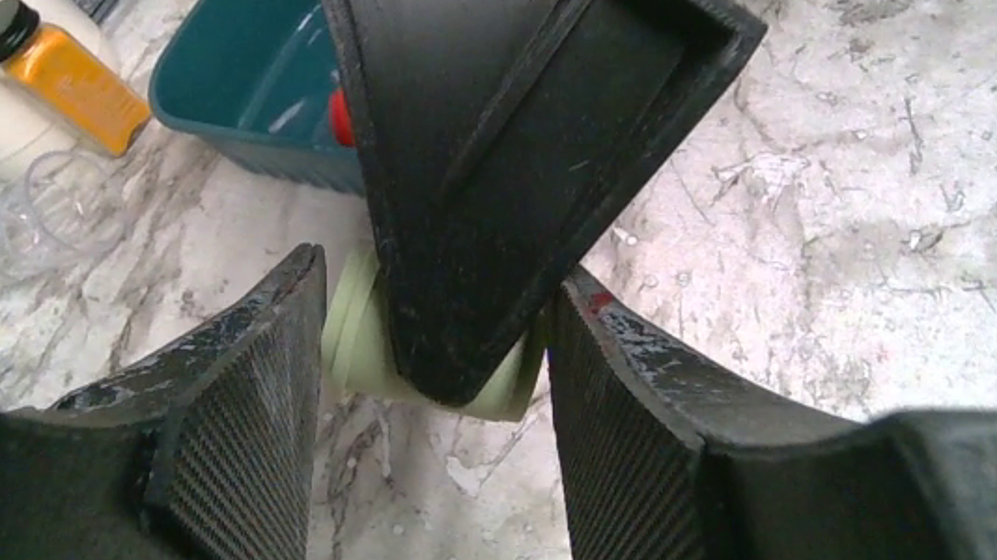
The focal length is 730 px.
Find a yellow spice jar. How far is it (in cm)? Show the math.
Pixel: (43, 60)
Edge pixels: (39, 101), (80, 43)
Size in the image = √((80 - 39)² + (101 - 43)²) = 71 px
Physical size ≈ 4.1 cm
Distance from the camera = focal length · physical size / size in the image = 730 · 4.1 / 71 = 42.2 cm
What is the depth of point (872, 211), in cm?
26.8
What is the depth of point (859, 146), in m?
0.284
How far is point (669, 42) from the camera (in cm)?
11.0
